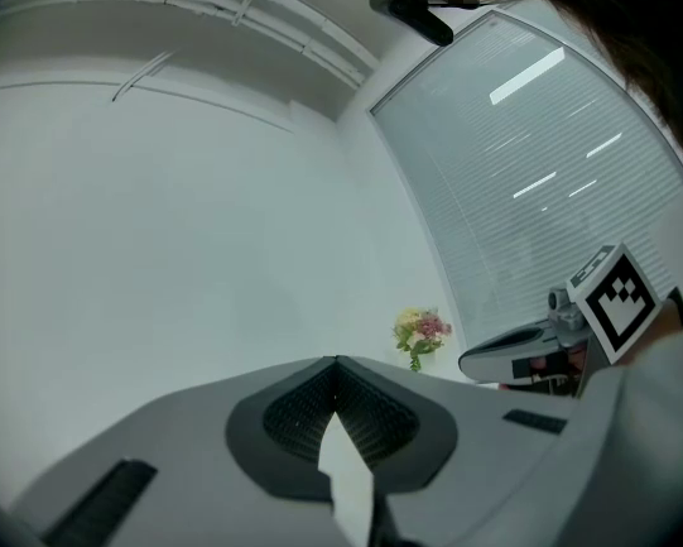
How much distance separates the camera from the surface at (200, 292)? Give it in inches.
16.5 inches

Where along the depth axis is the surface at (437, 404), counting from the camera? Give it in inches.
2.3 inches

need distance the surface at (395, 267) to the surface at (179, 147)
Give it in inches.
39.6 inches

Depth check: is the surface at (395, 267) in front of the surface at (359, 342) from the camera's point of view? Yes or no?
No

